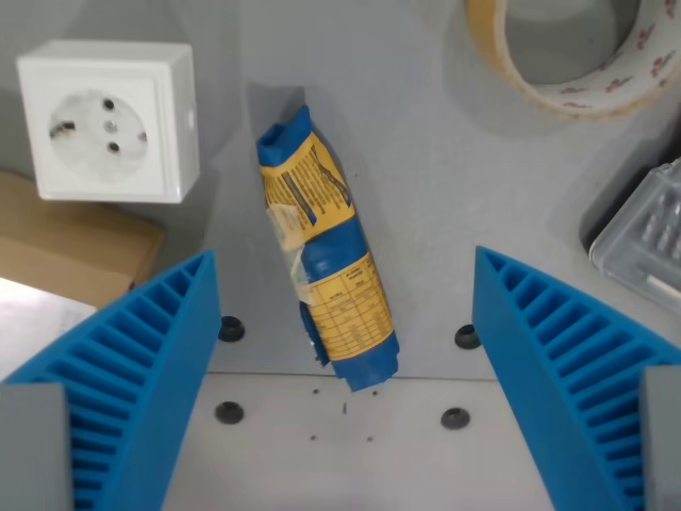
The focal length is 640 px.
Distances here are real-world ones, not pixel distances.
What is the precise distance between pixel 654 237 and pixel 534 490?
19.6cm

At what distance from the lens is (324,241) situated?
31.8 centimetres

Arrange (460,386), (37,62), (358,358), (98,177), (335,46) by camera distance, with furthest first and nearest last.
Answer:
(460,386) → (358,358) → (335,46) → (98,177) → (37,62)

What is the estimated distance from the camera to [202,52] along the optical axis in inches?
11.80

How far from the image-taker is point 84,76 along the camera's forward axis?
0.854ft

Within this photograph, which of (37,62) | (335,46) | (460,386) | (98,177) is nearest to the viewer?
(37,62)

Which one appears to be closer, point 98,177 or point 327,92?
point 98,177

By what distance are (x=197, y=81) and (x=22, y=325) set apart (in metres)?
0.136

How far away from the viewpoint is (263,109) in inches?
12.29

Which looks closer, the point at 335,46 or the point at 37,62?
the point at 37,62

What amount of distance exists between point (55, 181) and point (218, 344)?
13.5cm

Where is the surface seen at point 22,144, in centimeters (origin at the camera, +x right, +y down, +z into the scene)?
(-15.7, -5.8, 31.7)

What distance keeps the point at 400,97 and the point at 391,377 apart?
167mm

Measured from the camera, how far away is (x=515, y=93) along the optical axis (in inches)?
12.38

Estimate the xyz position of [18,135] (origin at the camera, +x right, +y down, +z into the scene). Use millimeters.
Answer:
(-158, -62, 315)

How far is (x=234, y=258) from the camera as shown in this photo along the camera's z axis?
1.142ft

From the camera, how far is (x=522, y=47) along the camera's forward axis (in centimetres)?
30.5

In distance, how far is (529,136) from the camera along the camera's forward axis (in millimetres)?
324

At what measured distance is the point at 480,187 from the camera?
335mm

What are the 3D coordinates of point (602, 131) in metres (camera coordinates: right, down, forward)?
(0.130, -0.066, 0.324)

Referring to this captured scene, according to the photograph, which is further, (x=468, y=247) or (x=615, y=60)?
(x=468, y=247)

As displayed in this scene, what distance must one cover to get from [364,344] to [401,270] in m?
0.047

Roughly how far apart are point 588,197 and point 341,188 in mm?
133
